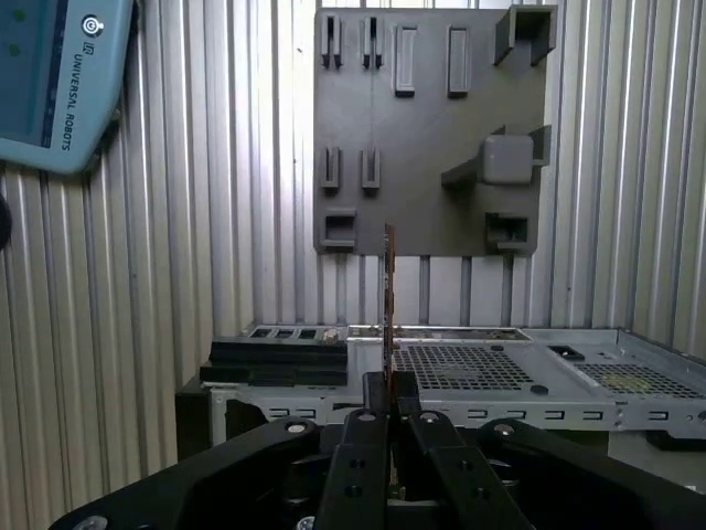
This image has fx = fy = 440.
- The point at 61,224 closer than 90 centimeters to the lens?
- Yes
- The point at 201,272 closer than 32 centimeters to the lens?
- No
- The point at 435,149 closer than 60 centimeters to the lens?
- Yes
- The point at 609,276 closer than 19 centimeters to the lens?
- No
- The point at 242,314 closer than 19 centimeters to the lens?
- No
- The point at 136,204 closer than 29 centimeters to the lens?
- No
